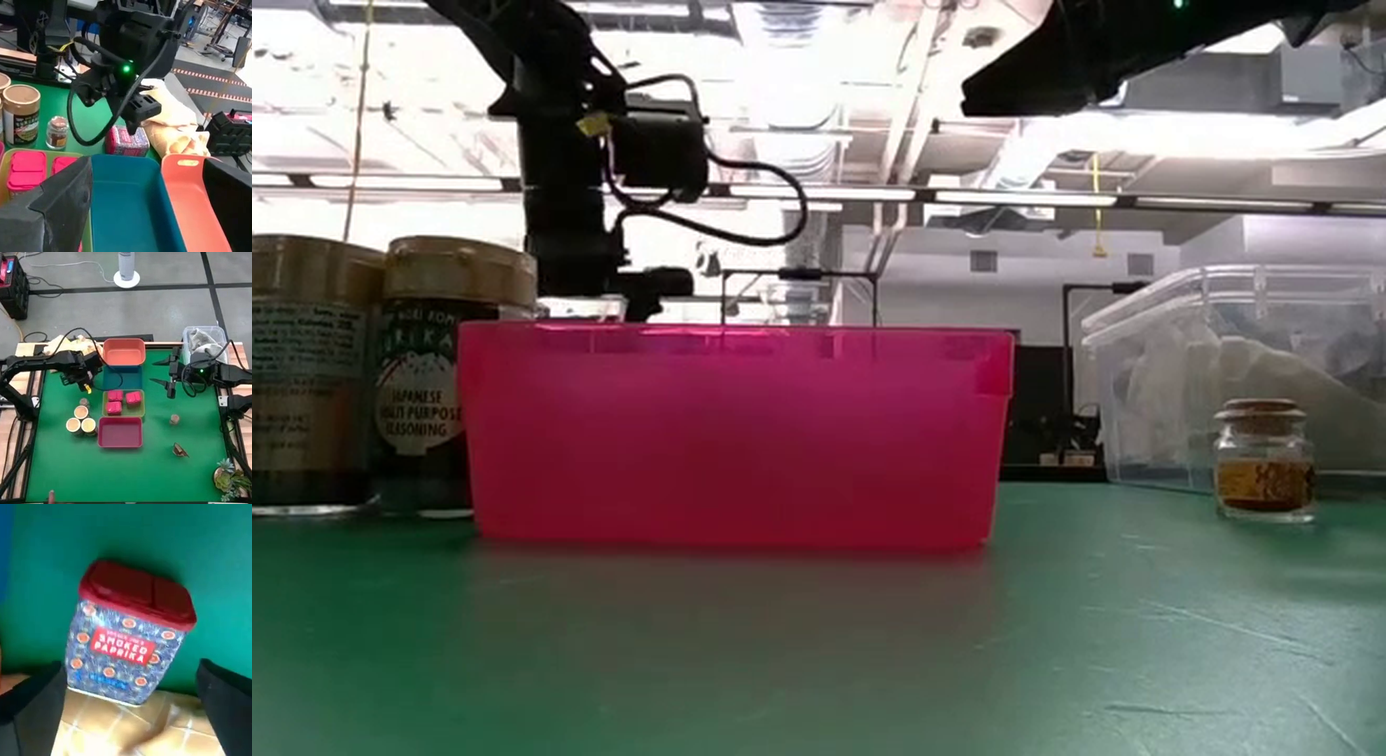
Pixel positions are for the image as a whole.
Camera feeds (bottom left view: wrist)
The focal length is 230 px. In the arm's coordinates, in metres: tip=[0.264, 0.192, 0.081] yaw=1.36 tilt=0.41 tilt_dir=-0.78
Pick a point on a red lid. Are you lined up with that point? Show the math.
Red lid: pixel (125, 588)
Spot straight below the gripper: (135, 648)
Error right in the picture ~ -0.010 m
Error up in the picture ~ 0.027 m
Picture right, in the arm's axes = (cos(yaw), sin(yaw)) = (cos(1.36), sin(1.36)) = (0.209, 0.978)
Picture up, in the arm's axes = (-sin(yaw), cos(yaw)) = (-0.978, 0.209)
Move = error right * picture right + error up * picture up = -0.010 * (0.209, 0.978) + 0.027 * (-0.978, 0.209) = (-0.028, -0.004) m
Target = tip + move = (0.264, 0.192) + (-0.028, -0.004) = (0.236, 0.188) m
Length of the move = sqrt((-0.028)**2 + (-0.004)**2) = 0.028 m
Lined up (within 0.02 m)? 0.028 >= 0.02, so no
